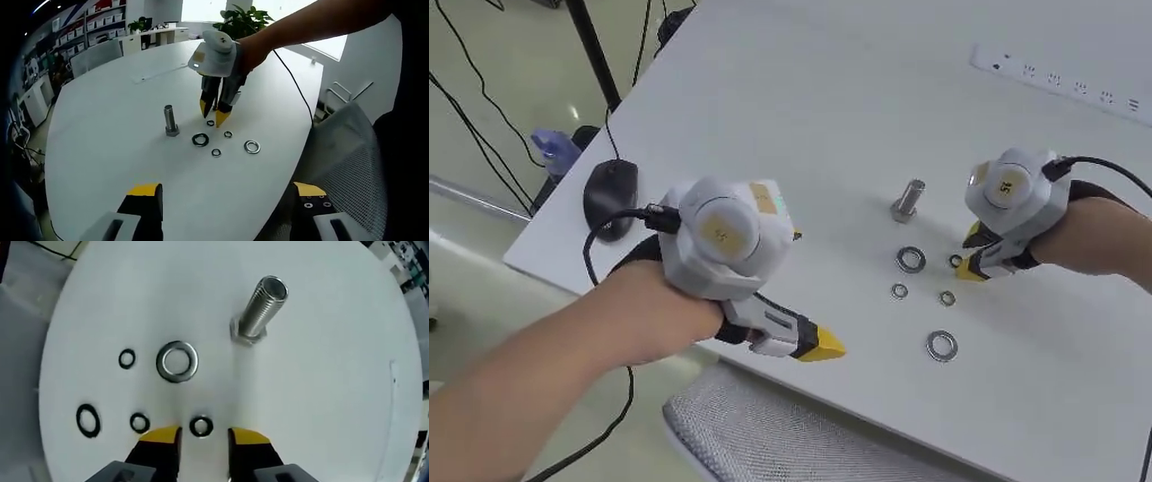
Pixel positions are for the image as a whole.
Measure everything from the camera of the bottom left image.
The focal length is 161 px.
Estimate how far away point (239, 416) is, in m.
0.13
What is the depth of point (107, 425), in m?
0.12
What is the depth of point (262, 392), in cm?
13.0
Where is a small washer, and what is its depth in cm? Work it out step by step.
Location: (201, 425)
Endpoints: (189, 426), (213, 426)
Apparent span = 213 - 189 = 24 px
Real span ≈ 1.9 cm
Distance from the camera = focal length × real span / apparent span = 161 × 1.9 / 24 = 12.7 cm
